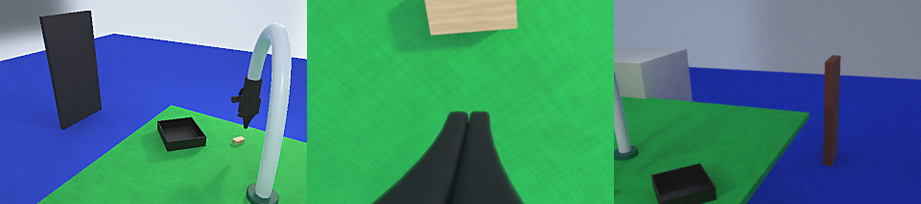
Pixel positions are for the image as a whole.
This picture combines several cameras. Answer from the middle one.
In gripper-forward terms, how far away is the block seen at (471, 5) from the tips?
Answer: about 6.3cm
